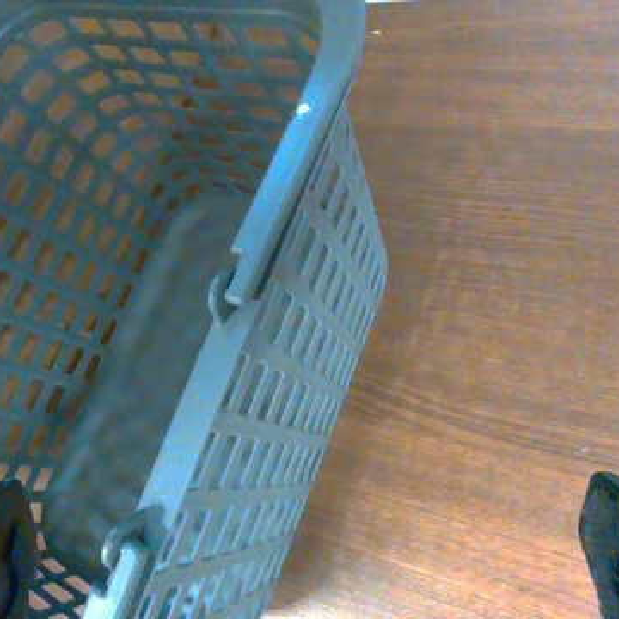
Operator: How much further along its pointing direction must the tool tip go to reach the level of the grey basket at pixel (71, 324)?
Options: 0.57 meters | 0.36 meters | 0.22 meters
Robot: 0.36 meters
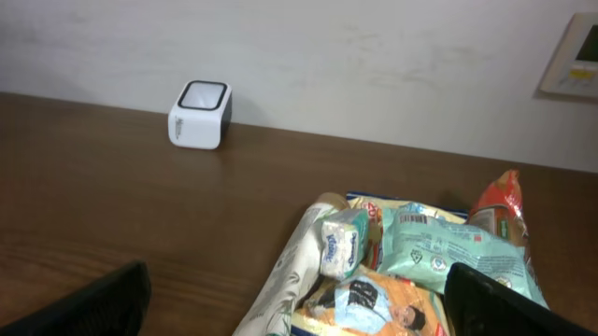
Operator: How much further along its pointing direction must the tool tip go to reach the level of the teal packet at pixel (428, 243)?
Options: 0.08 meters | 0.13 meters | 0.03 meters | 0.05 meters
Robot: 0.13 meters
